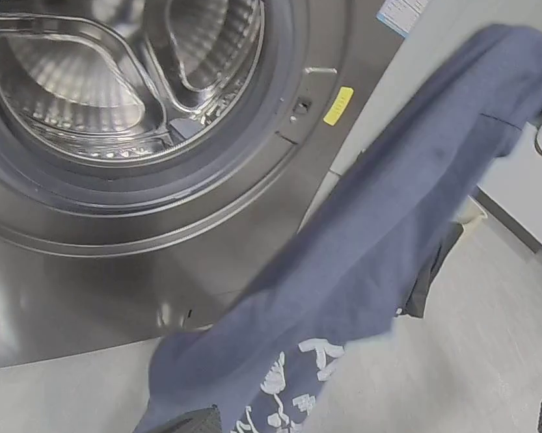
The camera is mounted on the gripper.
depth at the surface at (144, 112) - 0.653 meters
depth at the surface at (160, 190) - 0.416 meters
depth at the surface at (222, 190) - 0.462 meters
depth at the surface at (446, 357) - 0.823 meters
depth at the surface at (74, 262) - 0.411 meters
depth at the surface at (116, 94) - 0.599 meters
